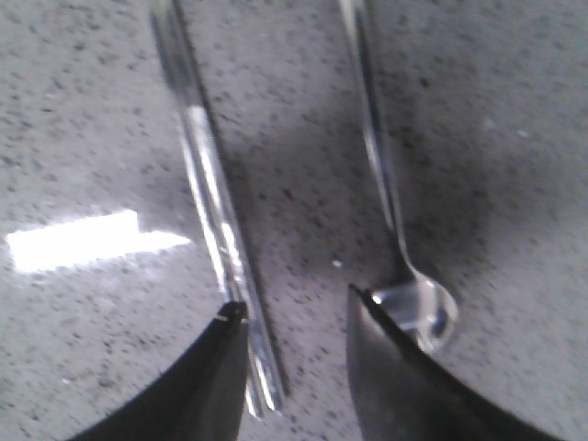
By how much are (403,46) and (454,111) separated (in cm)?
2.9

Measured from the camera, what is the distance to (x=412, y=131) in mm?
158

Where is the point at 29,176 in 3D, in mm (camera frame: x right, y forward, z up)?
(-87, 151, 11)

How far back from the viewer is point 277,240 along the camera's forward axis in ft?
0.536

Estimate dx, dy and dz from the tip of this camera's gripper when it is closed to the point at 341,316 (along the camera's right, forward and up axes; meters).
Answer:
(0.016, 0.056, -0.009)

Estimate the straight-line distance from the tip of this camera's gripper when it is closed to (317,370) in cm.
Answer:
6.8

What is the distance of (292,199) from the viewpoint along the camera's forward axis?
160 mm

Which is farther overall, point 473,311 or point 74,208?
point 473,311

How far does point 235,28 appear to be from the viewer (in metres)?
0.146

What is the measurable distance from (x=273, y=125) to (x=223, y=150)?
1.9 cm

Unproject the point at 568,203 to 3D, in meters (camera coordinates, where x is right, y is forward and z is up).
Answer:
(0.103, 0.169, 0.002)

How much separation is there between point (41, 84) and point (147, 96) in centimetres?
3.3

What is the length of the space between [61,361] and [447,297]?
0.473 ft

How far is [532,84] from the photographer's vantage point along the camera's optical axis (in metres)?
0.158

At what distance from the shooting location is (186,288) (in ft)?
0.541

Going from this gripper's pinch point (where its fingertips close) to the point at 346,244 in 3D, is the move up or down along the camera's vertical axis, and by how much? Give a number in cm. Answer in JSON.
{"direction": "up", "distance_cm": 1.9}

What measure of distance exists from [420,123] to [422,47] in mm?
25

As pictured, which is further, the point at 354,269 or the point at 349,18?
the point at 354,269

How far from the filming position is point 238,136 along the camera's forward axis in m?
0.154

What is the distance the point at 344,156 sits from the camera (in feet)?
0.519

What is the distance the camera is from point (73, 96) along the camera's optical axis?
147mm

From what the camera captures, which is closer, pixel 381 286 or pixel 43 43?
pixel 43 43

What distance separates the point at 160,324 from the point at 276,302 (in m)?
0.043

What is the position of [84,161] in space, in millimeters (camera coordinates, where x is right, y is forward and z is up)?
(-69, 152, 16)

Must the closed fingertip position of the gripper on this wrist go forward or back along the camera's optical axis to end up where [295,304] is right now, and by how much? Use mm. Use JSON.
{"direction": "forward", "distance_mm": 53}
